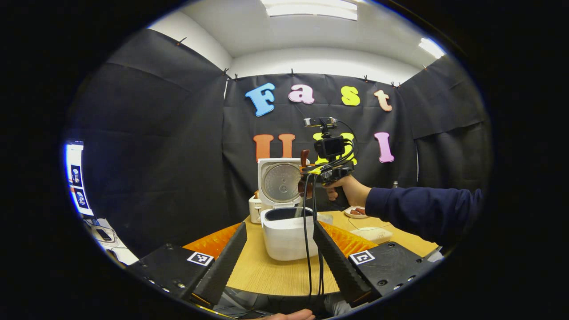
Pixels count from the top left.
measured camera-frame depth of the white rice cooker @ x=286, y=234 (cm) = 33.4
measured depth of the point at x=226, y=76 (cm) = 98.9
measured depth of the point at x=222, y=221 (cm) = 89.3
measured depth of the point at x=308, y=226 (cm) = 34.4
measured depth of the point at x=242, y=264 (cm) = 33.2
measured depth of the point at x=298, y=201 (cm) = 64.9
